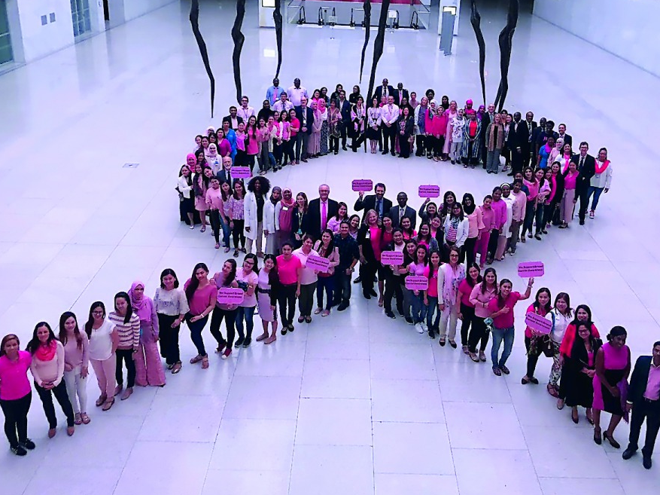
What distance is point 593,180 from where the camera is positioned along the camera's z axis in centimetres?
1097

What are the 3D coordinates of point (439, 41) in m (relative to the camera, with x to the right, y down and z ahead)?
(4.41, -8.27, 26.48)

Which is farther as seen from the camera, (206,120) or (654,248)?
(206,120)

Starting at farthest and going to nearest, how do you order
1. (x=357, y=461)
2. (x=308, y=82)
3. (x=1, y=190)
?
(x=308, y=82) → (x=1, y=190) → (x=357, y=461)

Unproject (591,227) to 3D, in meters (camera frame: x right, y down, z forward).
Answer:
(4.41, -0.33, 11.09)

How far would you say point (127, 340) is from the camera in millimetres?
6667

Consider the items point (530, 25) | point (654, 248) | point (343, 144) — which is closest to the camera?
point (654, 248)

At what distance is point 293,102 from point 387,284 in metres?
7.19

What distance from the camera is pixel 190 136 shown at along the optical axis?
15.2 metres

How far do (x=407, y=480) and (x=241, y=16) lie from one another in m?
4.51

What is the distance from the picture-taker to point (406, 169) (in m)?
13.6

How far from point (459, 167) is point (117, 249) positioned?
280 inches

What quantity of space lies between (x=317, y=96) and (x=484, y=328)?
8.01 m

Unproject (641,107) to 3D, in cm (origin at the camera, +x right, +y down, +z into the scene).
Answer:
(895, -402, 1864)

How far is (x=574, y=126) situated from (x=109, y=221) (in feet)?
37.4

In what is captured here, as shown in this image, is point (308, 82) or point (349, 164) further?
point (308, 82)

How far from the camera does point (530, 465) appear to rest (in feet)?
20.0

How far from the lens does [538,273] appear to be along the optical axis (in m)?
7.33

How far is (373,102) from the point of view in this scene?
47.0 ft

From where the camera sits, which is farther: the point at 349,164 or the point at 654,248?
the point at 349,164

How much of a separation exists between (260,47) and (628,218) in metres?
17.3

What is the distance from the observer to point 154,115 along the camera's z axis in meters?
16.8

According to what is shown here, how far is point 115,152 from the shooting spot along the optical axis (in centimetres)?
1425
